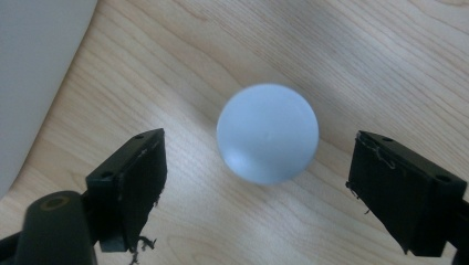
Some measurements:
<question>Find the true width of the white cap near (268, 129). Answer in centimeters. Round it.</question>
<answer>4 cm</answer>
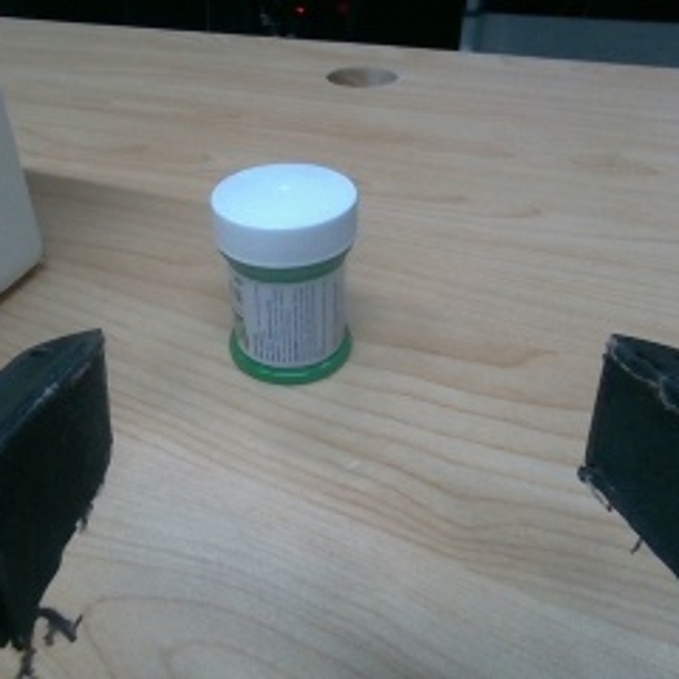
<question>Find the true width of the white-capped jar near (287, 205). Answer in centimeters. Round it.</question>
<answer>3 cm</answer>
